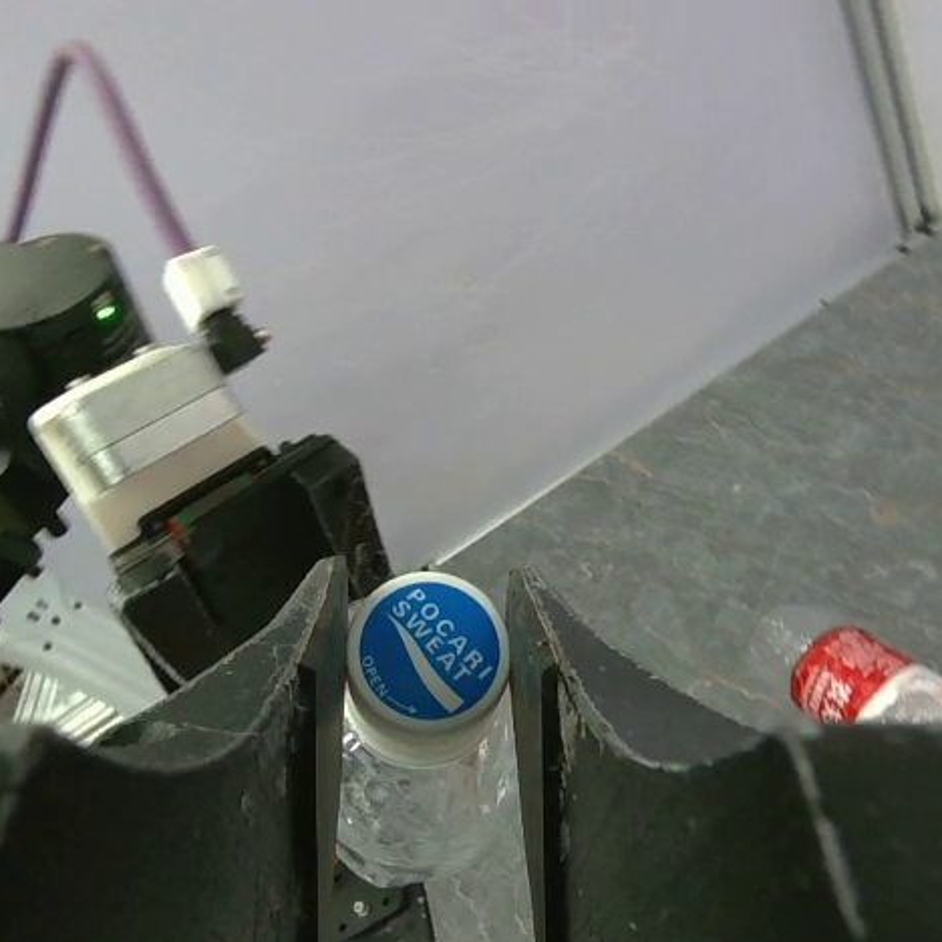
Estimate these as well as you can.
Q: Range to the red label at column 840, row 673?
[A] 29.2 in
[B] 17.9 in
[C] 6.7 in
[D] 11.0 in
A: B
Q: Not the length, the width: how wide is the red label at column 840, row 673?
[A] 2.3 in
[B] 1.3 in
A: A
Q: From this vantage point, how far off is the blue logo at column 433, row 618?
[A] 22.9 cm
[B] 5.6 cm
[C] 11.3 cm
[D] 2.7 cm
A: C
